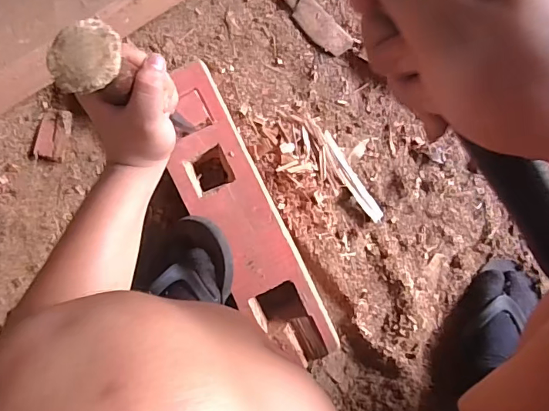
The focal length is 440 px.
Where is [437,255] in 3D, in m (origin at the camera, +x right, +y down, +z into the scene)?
(0.235, 0.072, 0.638)

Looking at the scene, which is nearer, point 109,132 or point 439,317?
point 109,132

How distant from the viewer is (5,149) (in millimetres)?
549

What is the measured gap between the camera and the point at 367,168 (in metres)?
0.62

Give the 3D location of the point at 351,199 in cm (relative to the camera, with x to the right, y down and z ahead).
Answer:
(10.8, -0.8, 62.5)

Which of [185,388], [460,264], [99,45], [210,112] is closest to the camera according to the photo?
[185,388]

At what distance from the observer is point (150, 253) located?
57.8 cm

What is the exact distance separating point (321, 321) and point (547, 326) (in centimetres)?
27.7

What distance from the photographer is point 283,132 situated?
1.941ft

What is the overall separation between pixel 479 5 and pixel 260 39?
1.612ft

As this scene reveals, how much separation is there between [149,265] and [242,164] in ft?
0.59

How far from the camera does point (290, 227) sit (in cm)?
60.2

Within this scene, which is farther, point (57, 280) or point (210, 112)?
point (210, 112)

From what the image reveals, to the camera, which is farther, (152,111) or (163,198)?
(163,198)

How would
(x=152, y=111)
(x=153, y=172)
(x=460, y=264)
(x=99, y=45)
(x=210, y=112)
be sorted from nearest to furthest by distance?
1. (x=99, y=45)
2. (x=152, y=111)
3. (x=153, y=172)
4. (x=210, y=112)
5. (x=460, y=264)

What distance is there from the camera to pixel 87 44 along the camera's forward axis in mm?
274

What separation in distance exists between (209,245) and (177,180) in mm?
89

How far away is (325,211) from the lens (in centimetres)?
61.6

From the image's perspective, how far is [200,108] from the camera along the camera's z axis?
1.765 ft

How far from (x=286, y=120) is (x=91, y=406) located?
0.50 metres

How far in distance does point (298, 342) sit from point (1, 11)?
52.6cm

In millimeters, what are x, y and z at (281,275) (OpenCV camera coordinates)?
(9, 89, 566)

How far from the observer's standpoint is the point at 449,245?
25.31 inches
